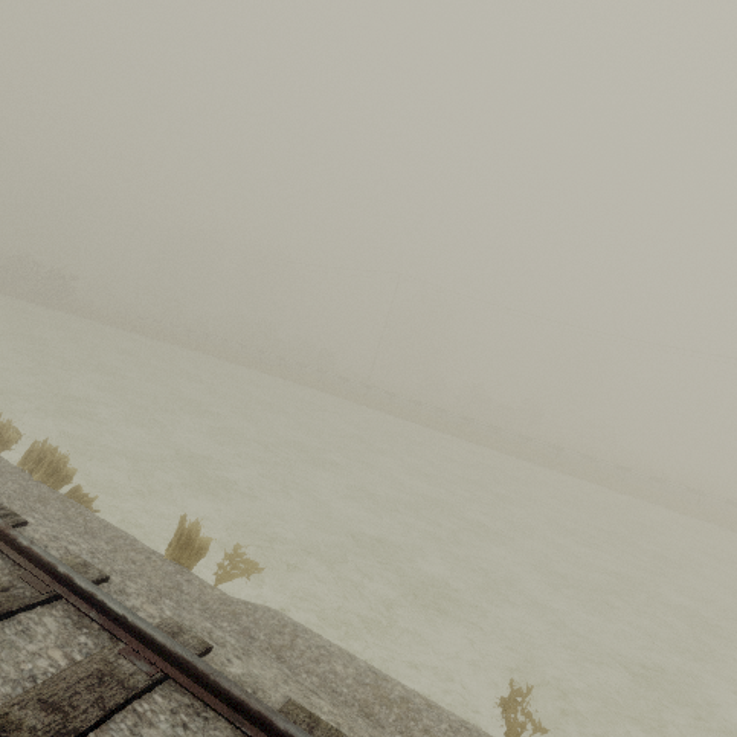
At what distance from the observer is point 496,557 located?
13.5 meters

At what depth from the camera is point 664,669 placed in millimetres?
10107

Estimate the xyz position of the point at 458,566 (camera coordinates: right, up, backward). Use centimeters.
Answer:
(211, -465, -1211)

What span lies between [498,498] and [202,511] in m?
12.7

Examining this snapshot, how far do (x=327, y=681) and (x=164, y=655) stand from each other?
1.63m

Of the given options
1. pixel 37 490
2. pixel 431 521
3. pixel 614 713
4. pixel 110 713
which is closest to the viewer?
pixel 110 713

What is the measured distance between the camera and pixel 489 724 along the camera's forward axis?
23.0 feet

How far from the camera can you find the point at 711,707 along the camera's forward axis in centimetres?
921

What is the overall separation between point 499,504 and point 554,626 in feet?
27.9

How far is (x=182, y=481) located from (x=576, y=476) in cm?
2399

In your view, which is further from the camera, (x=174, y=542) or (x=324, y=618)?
(x=324, y=618)

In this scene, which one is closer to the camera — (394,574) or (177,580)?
(177,580)

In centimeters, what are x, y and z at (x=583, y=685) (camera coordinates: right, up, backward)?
(354, -519, -867)

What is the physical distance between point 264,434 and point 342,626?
1195cm

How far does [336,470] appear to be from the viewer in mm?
17272

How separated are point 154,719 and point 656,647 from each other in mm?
10895

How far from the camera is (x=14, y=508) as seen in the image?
5.99m

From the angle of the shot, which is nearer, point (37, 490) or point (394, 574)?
point (37, 490)

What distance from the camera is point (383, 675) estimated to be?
5.44 meters

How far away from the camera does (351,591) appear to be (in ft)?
30.8

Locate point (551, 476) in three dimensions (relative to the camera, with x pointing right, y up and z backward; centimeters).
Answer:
(1047, -611, -2901)

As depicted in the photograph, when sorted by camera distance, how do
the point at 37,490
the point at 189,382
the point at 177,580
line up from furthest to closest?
the point at 189,382 → the point at 37,490 → the point at 177,580
